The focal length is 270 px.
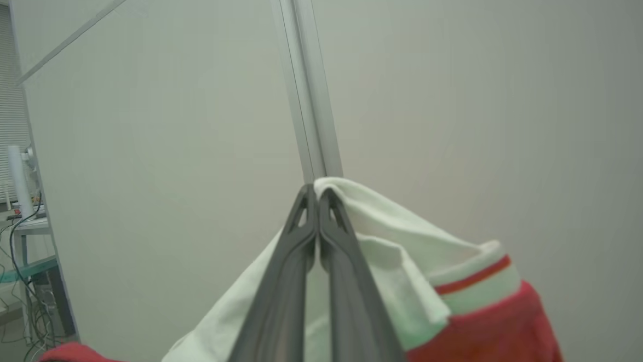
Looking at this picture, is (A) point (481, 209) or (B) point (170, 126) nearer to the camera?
(A) point (481, 209)

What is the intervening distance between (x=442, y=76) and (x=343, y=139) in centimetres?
16.4

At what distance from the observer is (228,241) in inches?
20.85

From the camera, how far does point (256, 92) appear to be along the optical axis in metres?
0.47

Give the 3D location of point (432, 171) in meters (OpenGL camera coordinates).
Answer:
(0.156, 0.013, -0.378)

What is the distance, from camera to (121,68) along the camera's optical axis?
1.961 ft

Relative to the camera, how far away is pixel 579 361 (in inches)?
12.94

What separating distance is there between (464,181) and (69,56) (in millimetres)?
964

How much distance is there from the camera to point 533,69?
1.053ft

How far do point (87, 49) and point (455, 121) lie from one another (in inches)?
33.44

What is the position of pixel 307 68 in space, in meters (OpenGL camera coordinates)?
(-0.023, 0.182, -0.430)

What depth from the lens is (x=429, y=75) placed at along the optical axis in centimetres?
36.7

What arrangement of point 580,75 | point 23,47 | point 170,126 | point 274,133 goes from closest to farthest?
point 580,75 < point 274,133 < point 170,126 < point 23,47

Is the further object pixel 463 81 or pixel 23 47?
pixel 23 47

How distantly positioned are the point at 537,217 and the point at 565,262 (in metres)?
0.07

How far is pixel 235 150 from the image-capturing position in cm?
50.0

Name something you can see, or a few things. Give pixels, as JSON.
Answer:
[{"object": "white collar", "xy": [389, 235]}]

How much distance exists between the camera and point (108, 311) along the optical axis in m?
0.72
